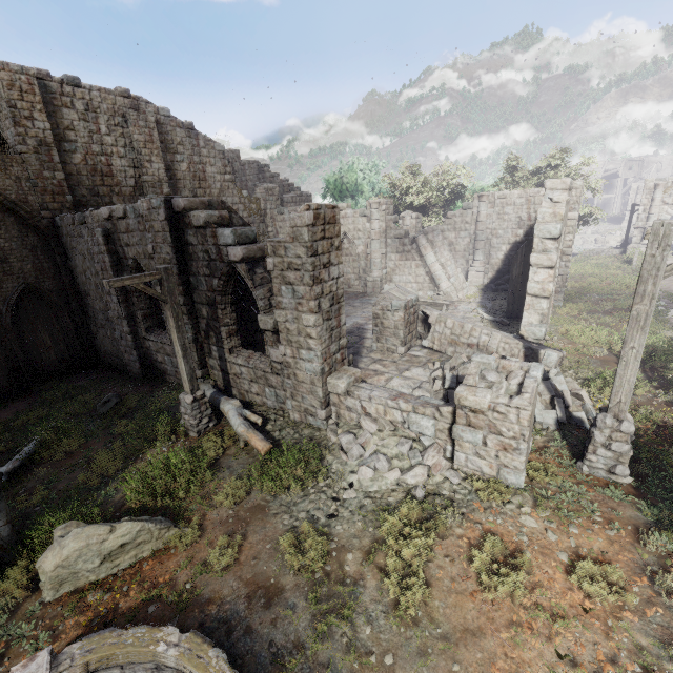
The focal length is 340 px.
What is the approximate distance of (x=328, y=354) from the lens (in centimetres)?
879

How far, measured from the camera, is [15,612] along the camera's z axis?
17.9ft

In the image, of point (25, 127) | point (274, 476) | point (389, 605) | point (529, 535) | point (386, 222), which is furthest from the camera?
point (386, 222)

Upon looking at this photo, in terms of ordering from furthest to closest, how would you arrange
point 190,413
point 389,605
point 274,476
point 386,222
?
point 386,222, point 190,413, point 274,476, point 389,605

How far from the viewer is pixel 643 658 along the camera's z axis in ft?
13.4

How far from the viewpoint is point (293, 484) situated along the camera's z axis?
6996 mm

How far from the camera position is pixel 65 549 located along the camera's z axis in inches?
214

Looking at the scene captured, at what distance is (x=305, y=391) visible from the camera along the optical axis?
9141 millimetres

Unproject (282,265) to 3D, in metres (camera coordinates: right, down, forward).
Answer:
(-1.32, -1.73, 8.19)

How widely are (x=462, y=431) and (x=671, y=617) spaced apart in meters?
3.52

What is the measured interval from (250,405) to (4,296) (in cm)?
1286

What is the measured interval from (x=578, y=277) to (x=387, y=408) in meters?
21.9

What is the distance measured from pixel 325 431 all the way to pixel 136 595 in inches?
194

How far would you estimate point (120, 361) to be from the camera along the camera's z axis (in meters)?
16.5

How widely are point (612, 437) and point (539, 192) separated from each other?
63.2 feet

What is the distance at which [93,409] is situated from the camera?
12.6 metres

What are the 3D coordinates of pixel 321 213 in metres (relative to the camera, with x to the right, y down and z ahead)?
(-0.35, -2.82, 7.75)

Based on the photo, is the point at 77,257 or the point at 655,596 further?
the point at 77,257

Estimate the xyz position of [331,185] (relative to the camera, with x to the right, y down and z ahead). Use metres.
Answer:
(-0.50, -16.02, 35.72)

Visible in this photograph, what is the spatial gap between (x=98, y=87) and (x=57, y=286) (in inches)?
393

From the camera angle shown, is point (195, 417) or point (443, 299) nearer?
point (195, 417)

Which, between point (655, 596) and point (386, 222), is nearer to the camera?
point (655, 596)

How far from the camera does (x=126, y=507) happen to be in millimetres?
7367
